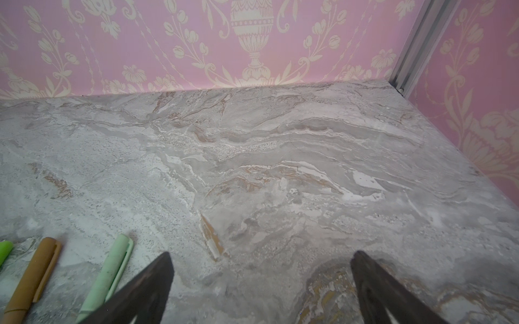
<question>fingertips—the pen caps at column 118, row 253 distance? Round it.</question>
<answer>About 6 in.</answer>
